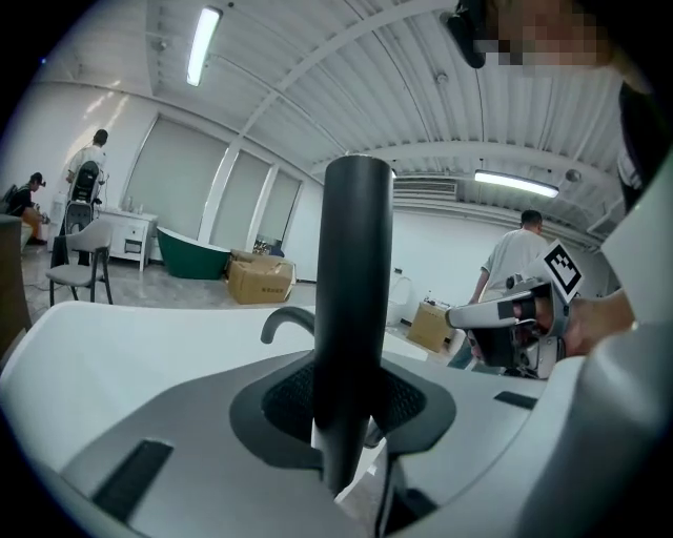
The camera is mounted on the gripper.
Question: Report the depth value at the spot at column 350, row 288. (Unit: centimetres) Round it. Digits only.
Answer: 7

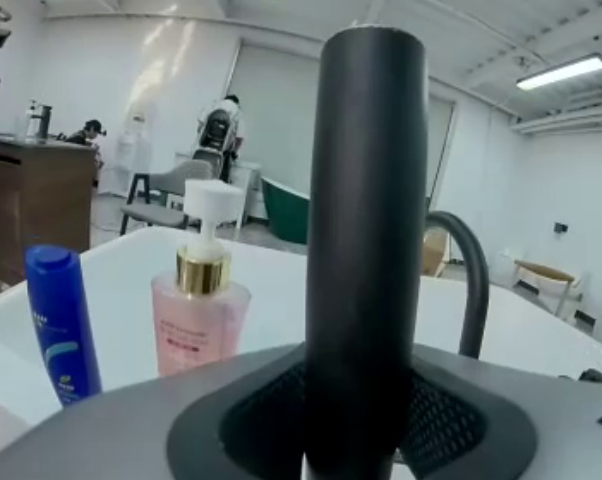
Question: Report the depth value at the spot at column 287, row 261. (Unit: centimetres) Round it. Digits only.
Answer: 88

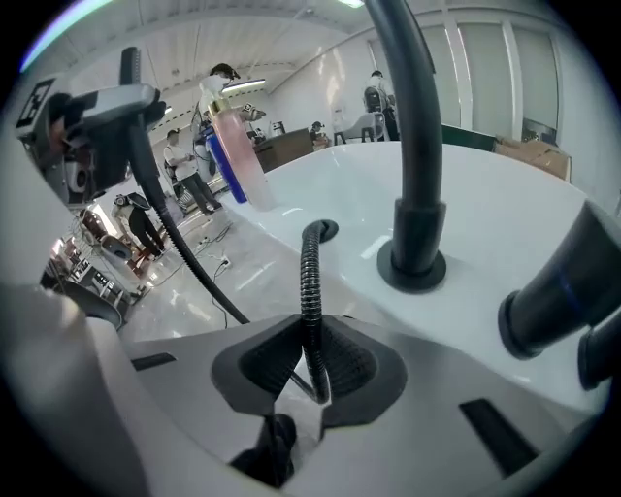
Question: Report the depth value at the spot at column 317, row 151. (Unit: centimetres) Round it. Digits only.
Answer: 80

